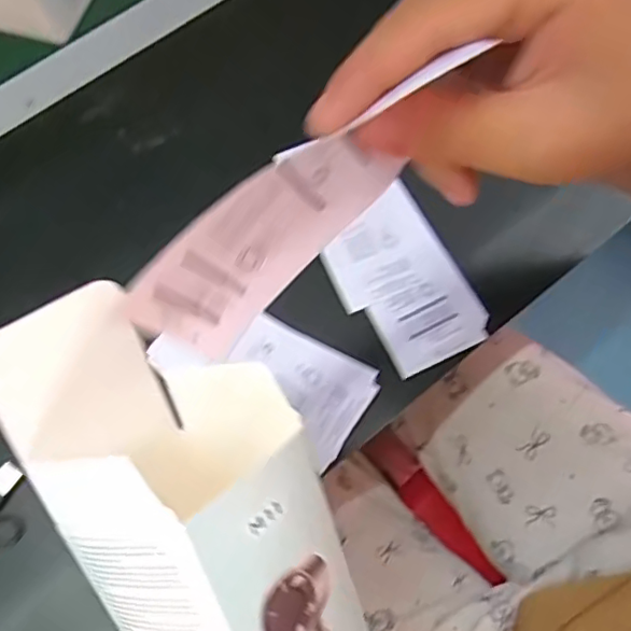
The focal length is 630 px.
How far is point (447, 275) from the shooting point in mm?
380

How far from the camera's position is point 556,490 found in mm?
470

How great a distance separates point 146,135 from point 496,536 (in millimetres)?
404

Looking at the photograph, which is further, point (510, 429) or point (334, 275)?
point (510, 429)

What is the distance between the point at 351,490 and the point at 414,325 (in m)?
0.188

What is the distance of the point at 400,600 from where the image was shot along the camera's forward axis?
446 mm

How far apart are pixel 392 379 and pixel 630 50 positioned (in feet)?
0.729

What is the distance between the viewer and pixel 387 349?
0.368 m

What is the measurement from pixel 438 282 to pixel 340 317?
0.064 metres

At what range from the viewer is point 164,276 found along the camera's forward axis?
17.1 cm

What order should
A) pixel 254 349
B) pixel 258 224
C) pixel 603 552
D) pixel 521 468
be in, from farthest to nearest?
1. pixel 521 468
2. pixel 603 552
3. pixel 254 349
4. pixel 258 224

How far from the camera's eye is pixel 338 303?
1.232ft

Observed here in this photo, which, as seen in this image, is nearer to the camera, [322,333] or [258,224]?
[258,224]

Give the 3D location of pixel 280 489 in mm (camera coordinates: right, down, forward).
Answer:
(-13, 62, 225)

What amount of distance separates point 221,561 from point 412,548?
0.317 meters

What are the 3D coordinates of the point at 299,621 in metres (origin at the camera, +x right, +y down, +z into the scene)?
(-0.006, 0.113, 0.232)

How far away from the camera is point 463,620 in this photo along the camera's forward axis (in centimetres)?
42.8

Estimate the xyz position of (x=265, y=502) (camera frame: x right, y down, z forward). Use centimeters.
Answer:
(-1.8, 6.6, 22.1)

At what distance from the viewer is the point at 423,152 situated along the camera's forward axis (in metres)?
0.187

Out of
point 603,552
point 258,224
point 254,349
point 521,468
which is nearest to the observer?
point 258,224

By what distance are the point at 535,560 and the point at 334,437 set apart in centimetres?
24.2

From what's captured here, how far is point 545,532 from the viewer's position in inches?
18.65

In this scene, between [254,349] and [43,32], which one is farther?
[43,32]
